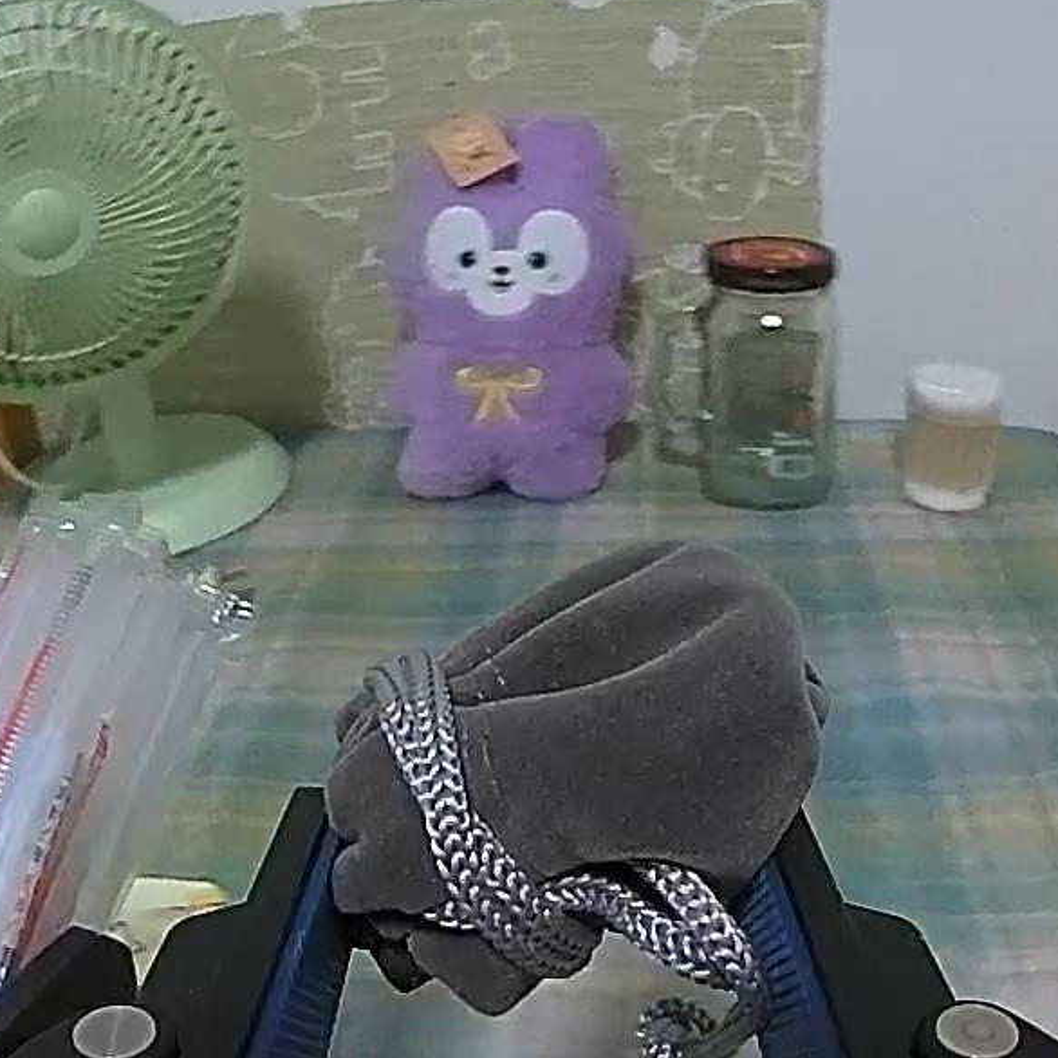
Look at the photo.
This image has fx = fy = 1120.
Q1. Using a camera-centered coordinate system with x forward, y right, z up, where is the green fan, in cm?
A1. (46.4, -23.2, 15.9)

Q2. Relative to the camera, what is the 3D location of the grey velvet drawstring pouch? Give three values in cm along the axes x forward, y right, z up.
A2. (10.2, 0.6, -2.0)

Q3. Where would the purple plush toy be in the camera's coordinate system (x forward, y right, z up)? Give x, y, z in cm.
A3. (60.5, -2.0, 14.8)

